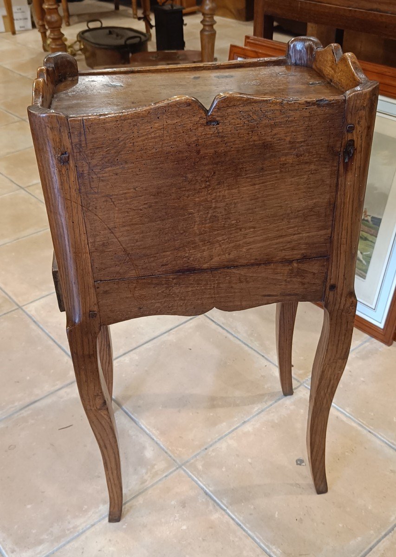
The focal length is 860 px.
Can you tell how far the antique wooden bedside table at (205, 204) is from the camera, in feet? Number only. Answer: 3.7
